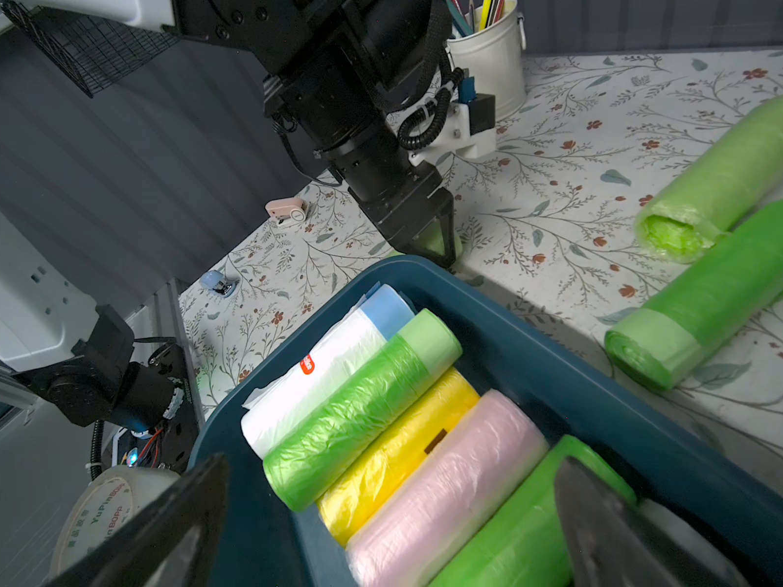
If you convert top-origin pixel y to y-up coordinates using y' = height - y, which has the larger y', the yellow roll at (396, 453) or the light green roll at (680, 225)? the light green roll
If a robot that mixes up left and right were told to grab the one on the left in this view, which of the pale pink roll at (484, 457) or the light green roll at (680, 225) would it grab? the light green roll
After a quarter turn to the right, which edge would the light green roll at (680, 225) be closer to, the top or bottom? bottom
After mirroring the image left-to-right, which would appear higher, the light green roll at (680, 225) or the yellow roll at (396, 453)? the light green roll
